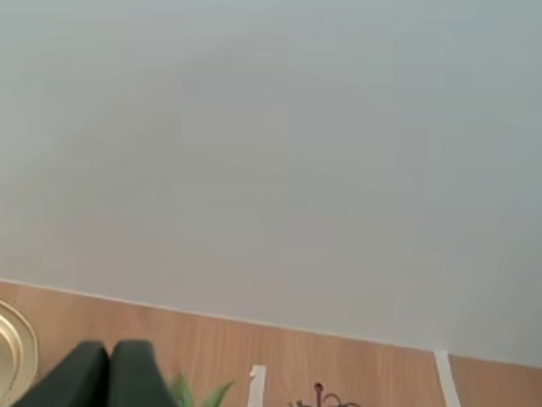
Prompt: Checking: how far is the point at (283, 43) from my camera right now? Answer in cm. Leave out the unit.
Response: 49.6

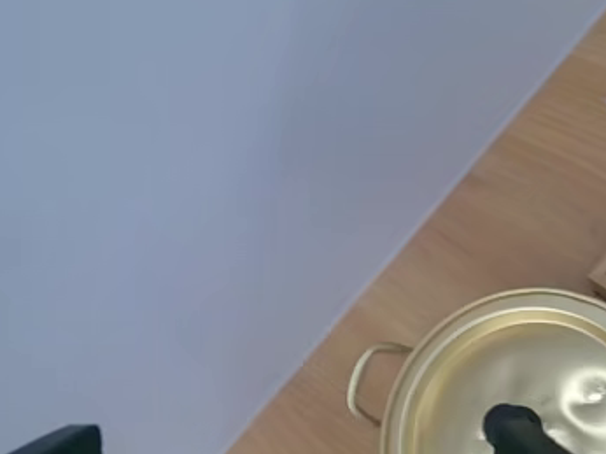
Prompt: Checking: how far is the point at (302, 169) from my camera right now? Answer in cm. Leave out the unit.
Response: 47.8

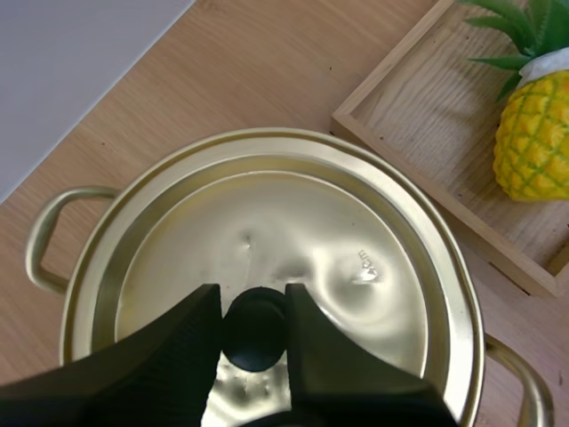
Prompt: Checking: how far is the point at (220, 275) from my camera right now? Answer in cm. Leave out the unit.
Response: 14.8

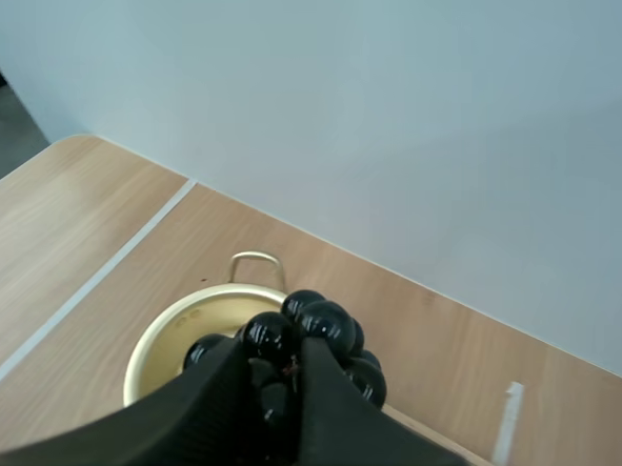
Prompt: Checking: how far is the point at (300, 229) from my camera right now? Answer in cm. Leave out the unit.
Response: 51.4

